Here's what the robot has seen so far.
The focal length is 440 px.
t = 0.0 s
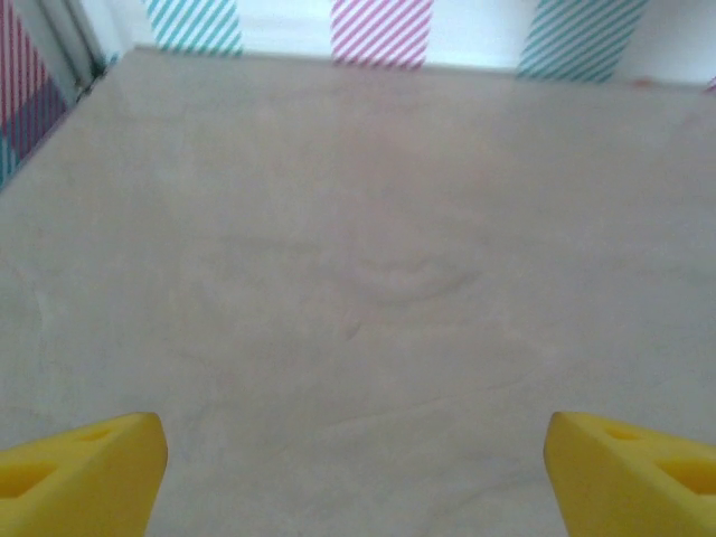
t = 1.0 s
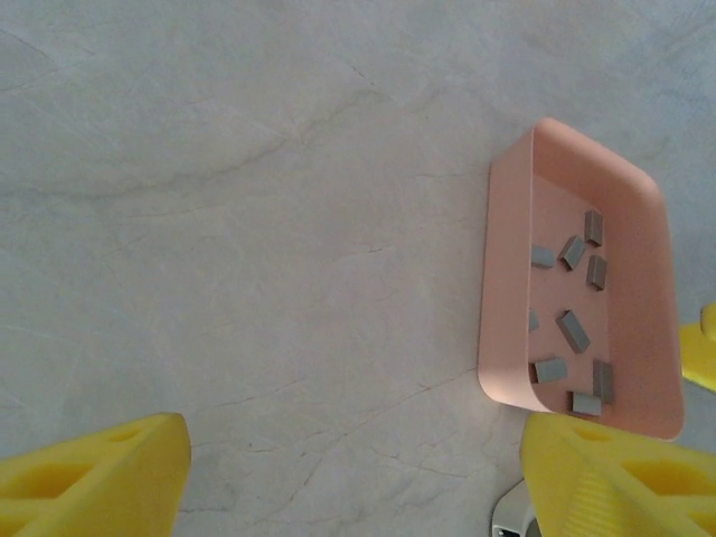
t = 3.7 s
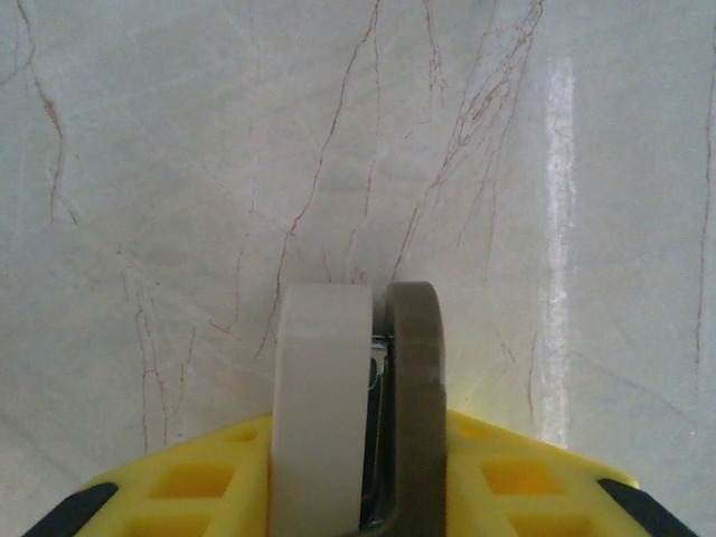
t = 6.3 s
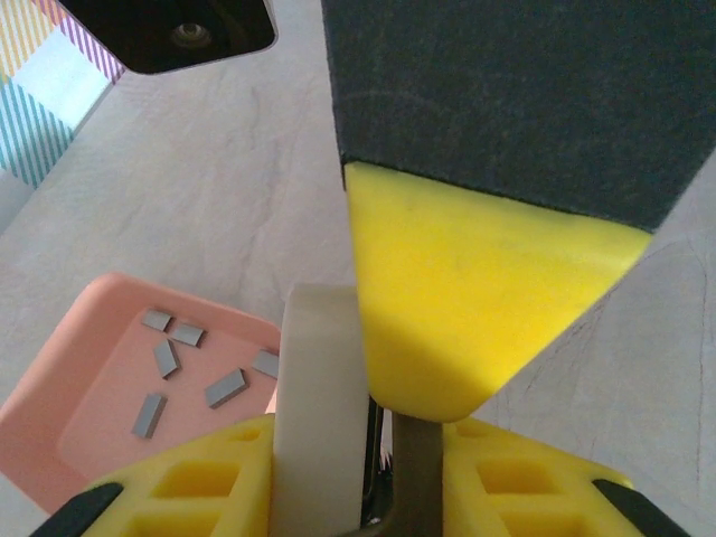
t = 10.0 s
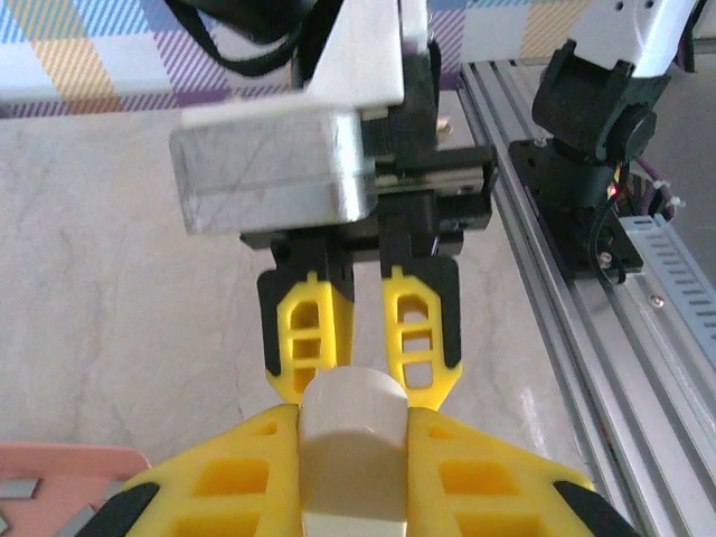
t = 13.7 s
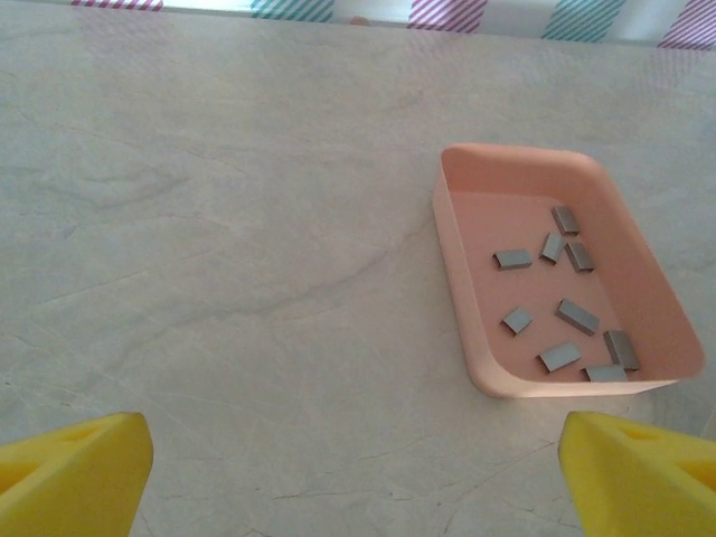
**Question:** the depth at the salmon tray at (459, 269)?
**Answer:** 270 millimeters

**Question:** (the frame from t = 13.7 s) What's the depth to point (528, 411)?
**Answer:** 256 millimeters

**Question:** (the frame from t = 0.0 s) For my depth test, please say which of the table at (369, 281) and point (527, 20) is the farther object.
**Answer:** point (527, 20)

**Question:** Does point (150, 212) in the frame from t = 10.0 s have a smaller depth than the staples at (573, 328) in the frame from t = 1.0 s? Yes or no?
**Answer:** no

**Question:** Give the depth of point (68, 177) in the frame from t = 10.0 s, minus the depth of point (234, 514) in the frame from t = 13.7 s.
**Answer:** 319 millimeters

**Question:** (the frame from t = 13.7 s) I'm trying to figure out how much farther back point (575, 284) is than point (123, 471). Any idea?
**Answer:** 229 millimeters

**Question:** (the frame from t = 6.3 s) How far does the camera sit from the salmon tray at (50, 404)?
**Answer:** 292 millimeters

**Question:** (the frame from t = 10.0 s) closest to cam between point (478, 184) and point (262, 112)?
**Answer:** point (262, 112)

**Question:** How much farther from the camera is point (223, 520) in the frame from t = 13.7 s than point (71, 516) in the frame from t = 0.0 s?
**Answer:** 139 millimeters

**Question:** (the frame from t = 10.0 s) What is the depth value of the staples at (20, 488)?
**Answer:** 290 millimeters

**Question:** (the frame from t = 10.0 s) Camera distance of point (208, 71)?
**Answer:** 656 millimeters

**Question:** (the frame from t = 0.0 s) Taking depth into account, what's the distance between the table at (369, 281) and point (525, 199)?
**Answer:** 131 millimeters

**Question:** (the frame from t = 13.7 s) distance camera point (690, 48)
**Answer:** 588 millimeters

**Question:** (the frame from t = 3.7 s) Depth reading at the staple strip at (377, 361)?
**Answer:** 78 millimeters

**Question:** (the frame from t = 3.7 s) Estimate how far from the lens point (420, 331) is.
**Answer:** 70 millimeters

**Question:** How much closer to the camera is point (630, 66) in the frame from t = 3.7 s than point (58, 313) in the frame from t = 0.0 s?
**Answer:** 151 millimeters

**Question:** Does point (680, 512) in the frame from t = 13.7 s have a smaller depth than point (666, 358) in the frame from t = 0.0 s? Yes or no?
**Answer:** yes

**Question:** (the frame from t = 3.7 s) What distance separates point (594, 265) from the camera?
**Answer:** 96 millimeters

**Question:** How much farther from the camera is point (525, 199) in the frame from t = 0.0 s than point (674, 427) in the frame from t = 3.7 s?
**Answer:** 208 millimeters

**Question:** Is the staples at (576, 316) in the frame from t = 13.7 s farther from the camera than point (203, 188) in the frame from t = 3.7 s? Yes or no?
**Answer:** yes

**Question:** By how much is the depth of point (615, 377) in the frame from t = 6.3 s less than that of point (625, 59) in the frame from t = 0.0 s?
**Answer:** 191 millimeters

